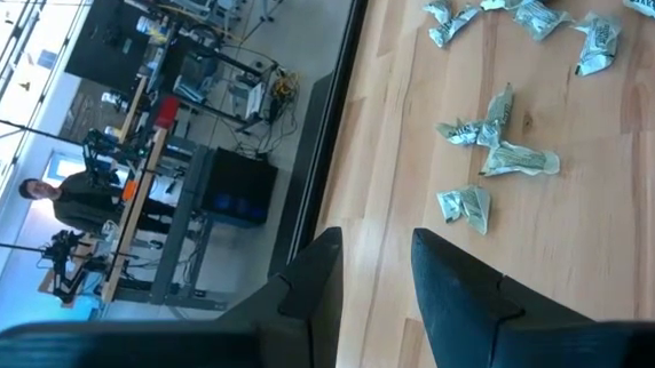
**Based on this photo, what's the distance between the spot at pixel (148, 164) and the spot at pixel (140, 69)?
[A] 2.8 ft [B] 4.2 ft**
[A]

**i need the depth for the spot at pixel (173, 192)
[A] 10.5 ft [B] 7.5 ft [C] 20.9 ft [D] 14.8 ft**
[A]

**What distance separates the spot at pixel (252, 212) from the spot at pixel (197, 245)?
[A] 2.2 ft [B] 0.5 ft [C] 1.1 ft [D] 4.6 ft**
[A]

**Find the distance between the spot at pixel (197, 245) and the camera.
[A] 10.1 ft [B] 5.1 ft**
[A]

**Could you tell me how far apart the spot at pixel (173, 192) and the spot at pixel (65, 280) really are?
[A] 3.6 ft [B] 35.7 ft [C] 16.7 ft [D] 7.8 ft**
[A]

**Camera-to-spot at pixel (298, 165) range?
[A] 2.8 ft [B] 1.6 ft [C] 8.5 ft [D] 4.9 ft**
[C]

